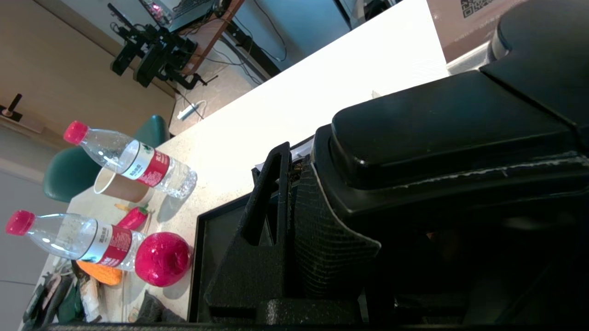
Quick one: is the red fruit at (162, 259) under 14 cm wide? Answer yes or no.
Yes.
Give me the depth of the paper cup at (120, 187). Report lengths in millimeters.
About 584 mm.
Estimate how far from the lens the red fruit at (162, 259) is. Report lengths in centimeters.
About 42.3 cm.
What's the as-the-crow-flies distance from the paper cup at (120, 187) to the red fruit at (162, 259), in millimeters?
About 242 mm.
